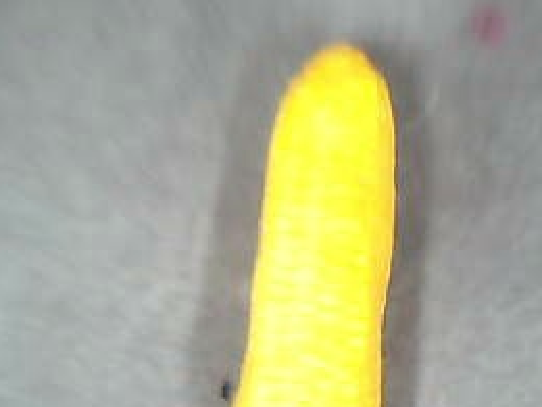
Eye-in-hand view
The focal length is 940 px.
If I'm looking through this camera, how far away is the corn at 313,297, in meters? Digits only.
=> 0.248
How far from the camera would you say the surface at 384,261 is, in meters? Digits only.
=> 0.259
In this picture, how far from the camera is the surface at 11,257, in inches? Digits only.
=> 11.6
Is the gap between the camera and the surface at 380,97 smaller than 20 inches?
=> Yes
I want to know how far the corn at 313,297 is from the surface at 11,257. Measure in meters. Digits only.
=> 0.102
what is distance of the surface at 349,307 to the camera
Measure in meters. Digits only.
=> 0.249
